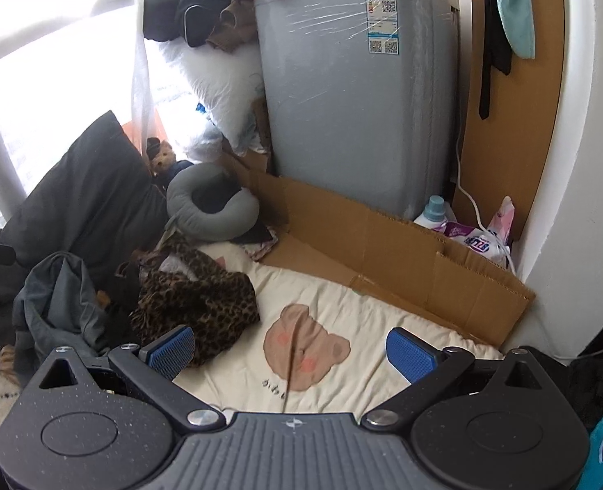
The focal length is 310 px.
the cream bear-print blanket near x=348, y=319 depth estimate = 27.8 inches
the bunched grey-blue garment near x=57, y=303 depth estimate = 23.3 inches
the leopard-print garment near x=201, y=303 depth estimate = 24.8 inches
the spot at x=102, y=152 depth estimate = 27.8 inches
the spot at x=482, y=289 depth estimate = 21.0 inches
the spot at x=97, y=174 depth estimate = 27.6 inches
